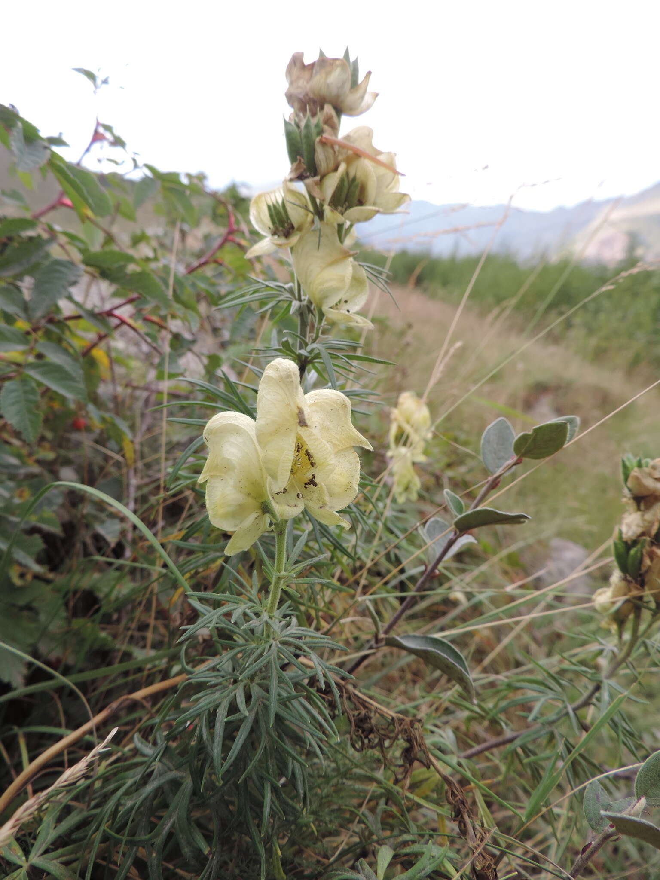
real length of the narrow green leaflet near (436, 657): 1.0 inches.
the narrow green leaflet near (436, 657) real width: 0.3 inches.
camera-to-narrow green leaflet near (436, 657) distance: 6.4 inches.
the yellow petal near (279, 417) actual length: 1.0 inches.
